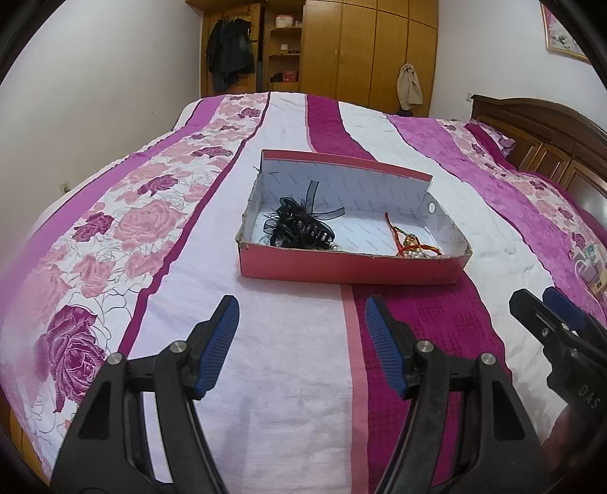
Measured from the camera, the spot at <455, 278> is 24.3 centimetres away.
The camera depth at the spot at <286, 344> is 18.1 centimetres.
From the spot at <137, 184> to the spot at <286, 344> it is 43.7 centimetres.
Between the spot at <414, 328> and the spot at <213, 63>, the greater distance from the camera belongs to the spot at <213, 63>.
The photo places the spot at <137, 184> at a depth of 39.0 centimetres.
